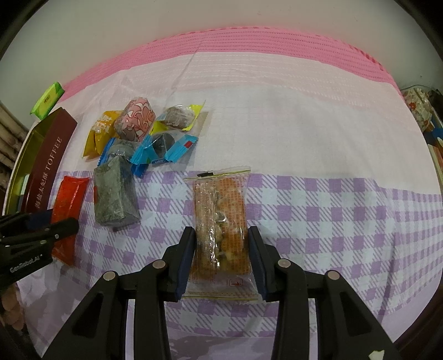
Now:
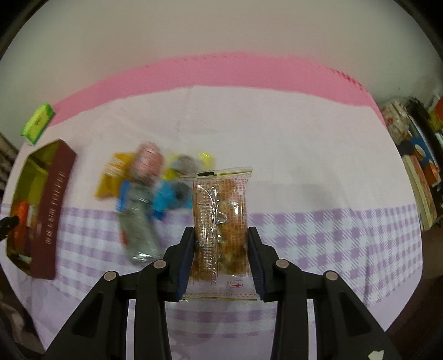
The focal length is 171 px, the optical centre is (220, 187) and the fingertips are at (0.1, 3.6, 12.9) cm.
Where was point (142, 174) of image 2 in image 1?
[125, 127]
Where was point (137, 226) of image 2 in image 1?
[110, 181]
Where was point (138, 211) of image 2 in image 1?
[114, 165]
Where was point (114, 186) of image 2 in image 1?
[100, 143]
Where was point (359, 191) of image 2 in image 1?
[385, 164]
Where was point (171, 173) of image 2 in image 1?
[157, 126]
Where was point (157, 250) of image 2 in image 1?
[129, 210]
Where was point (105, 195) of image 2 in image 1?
[93, 155]
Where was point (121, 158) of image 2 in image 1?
[109, 115]
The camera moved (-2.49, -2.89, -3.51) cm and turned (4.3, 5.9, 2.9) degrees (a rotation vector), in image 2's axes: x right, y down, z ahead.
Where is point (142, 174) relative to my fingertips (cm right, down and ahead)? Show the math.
Same point in image 1: (125, 127)
Lens distortion: too large to triangulate
Estimated depth ≈ 17.1 cm
Right of the camera ≈ -8.4 cm
Down from the camera ≈ -1.4 cm
From the fingertips = (right, down, depth) - fingertips = (-8.4, -1.4, 17.1) - (0.1, 3.6, 12.9) = (-8.5, -5.0, 4.2) cm
If I closed now, would that point be between the fingertips? no
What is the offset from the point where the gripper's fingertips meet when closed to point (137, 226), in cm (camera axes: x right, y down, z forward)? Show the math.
Same point in image 1: (110, 181)
Lens distortion: too large to triangulate
Estimated depth ≈ 14.6 cm
Right of the camera ≈ -7.9 cm
Down from the camera ≈ 3.7 cm
From the fingertips = (right, down, depth) - fingertips = (-7.9, 3.7, 14.6) - (0.1, 3.6, 12.9) = (-8.0, 0.1, 1.7) cm
If I closed now, would that point be between the fingertips? no
